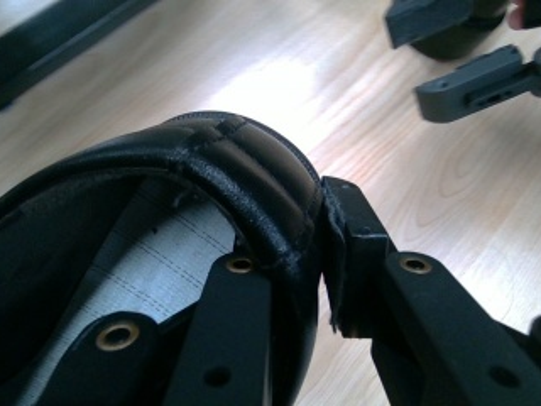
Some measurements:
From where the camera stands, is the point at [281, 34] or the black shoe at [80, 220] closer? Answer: The black shoe at [80, 220] is closer to the camera.
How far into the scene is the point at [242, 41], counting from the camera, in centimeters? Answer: I'd say 25.2 cm.
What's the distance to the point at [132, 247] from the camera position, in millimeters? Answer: I'd estimate 134 mm.
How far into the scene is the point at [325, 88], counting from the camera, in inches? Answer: Approximately 10.1 in.
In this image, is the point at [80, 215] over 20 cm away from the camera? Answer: nope
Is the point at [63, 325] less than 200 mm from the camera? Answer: yep
